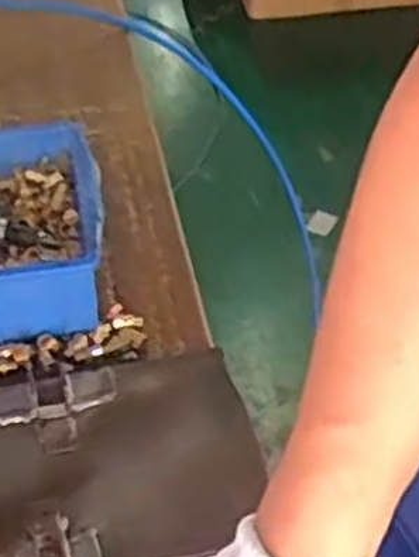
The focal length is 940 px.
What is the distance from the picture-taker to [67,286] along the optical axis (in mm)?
729

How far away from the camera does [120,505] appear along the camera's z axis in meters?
0.653

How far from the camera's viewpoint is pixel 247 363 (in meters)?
1.770

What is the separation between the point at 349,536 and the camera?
1.288 feet

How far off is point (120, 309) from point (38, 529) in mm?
231

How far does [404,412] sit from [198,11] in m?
2.312

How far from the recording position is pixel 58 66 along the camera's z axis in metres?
1.144

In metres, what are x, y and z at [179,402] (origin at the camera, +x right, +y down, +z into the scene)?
(-0.023, 0.095, 0.715)

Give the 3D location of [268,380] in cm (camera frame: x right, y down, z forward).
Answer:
(10.4, 18.2, 167.8)

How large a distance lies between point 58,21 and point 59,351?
1.655 ft

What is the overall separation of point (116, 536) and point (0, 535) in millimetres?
81

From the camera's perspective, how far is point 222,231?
7.080ft

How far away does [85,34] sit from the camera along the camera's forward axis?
3.736ft

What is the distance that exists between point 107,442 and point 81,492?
4.8 centimetres

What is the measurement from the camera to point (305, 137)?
2.224 metres

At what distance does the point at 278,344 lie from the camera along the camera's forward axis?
1809 mm

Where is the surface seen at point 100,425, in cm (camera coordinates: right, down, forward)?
(-8.2, 11.1, 69.7)
